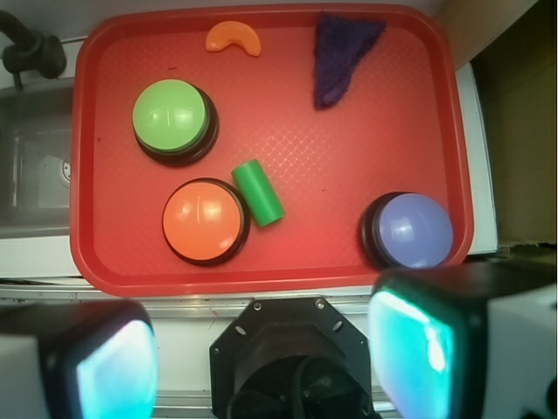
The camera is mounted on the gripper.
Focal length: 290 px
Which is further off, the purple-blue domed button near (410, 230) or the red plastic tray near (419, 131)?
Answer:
the red plastic tray
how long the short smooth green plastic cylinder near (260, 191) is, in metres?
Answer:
about 0.062 m
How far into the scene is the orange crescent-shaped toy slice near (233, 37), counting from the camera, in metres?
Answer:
about 0.310 m
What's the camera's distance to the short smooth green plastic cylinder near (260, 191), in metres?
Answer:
about 0.274 m
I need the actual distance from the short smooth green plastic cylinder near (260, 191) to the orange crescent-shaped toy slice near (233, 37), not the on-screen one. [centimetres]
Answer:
about 18.0 cm
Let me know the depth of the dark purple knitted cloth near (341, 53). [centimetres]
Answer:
about 30.7 cm
